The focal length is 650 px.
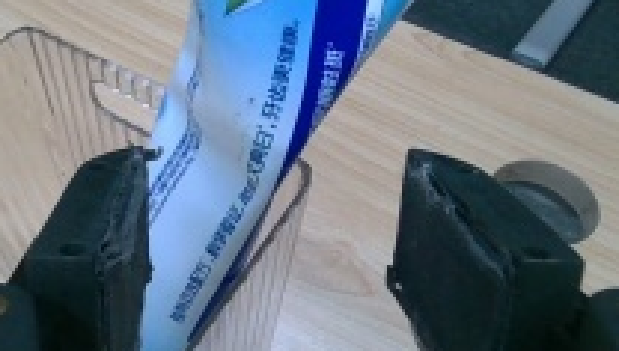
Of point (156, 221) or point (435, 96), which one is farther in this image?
point (435, 96)

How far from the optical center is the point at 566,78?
1361mm

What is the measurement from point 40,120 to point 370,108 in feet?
0.596

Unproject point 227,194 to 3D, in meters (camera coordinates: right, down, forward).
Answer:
(-0.018, 0.004, 0.140)

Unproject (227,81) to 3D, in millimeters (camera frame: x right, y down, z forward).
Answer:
(-16, -18, 126)

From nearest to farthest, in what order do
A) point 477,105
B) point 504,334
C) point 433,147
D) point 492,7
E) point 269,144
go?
point 504,334 < point 269,144 < point 433,147 < point 477,105 < point 492,7

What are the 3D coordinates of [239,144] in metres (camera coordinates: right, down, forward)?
(-0.015, -0.006, 0.132)

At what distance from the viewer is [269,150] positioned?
12.9cm

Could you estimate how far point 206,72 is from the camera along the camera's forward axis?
0.428 ft

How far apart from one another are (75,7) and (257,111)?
0.306 metres

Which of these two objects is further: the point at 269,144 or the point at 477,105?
the point at 477,105

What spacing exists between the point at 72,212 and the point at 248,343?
0.416 ft

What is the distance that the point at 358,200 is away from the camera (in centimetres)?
30.9

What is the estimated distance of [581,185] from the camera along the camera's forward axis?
0.329 metres

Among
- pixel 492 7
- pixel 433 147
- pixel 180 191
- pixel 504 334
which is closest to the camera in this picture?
pixel 504 334

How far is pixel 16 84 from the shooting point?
0.202 m

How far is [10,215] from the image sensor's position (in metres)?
0.229

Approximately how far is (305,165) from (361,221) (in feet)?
0.449

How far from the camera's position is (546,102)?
36.2 cm

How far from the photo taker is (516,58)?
1.339 m

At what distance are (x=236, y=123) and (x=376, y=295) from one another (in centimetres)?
16.6

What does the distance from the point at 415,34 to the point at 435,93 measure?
0.049 metres

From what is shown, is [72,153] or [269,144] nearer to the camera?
[269,144]
